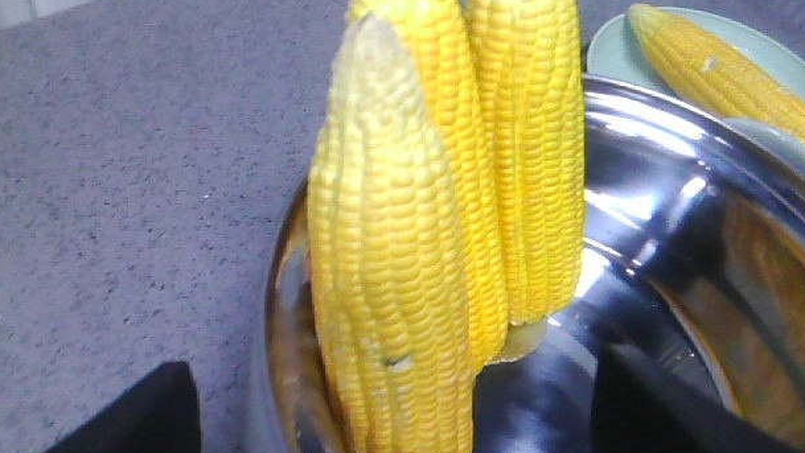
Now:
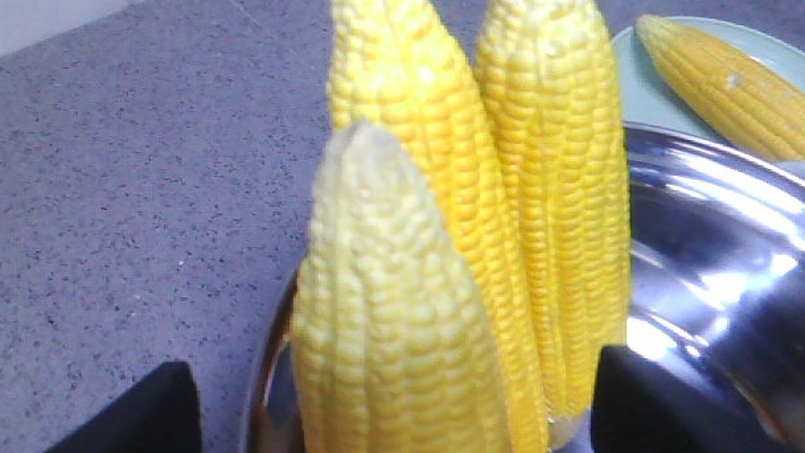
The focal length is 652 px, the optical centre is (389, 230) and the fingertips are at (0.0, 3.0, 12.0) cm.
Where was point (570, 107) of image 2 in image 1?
[536, 43]
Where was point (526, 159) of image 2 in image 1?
[500, 86]
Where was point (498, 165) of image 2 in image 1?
[477, 88]
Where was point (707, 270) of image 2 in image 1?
[644, 205]
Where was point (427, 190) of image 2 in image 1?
[413, 72]
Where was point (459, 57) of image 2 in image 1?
out of view
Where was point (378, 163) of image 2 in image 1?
[380, 41]
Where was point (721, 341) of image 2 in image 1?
[648, 259]
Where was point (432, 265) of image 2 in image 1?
[413, 125]
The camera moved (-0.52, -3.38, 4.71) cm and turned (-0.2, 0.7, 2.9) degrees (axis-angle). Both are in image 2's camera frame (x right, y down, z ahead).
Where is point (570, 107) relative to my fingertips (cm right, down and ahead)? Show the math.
Same point in image 1: (536, 43)
Lens distortion: small
With the camera's turn undone = (536, 43) rotated by (0.2, -0.7, -2.9) degrees = (518, 34)
Parallax in y = 34 - 107 = -73 px
Pixels from centre = 34 - 230 = -196 px
Depth = (focal length * move down - pixels from centre * move ahead) / parallax = (652 * (-3.38) - (-196) * 4.71) / (-73) = (-2203.76 - (-923.16)) / (-73) = -1280.6 / (-73) = 17.5 cm
Right of the camera = (x - centre x) * depth / focal length = (570 - 389) * 17.5 / 652 = 4.9 cm
Down from the camera = (y - centre y) * depth / focal length = (107 - 230) * 17.5 / 652 = -3.3 cm
Offset = (right, down, depth) - fingertips = (4.9, -3.3, 17.5) - (0.0, 3.0, 12.0) = (4.9, -6.3, 5.5) cm
Is that point where the fingertips would close? no
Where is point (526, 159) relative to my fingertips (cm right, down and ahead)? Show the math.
Same point in image 1: (500, 86)
Lens distortion: small
With the camera's turn undone = (500, 86) rotated by (0.2, -0.7, -2.9) degrees = (484, 79)
Parallax in y = 79 - 159 = -80 px
Pixels from centre = 79 - 230 = -151 px
Depth = (focal length * move down - pixels from centre * move ahead) / parallax = (652 * (-3.38) - (-151) * 4.71) / (-80) = (-2203.76 - (-711.21)) / (-80) = -1492.55 / (-80) = 18.7 cm
Right of the camera = (x - centre x) * depth / focal length = (526 - 389) * 18.7 / 652 = 3.9 cm
Down from the camera = (y - centre y) * depth / focal length = (159 - 230) * 18.7 / 652 = -2.0 cm
Offset = (right, down, depth) - fingertips = (3.9, -2.0, 18.7) - (0.0, 3.0, 12.0) = (3.9, -5.0, 6.7) cm
Is that point where the fingertips would close? no
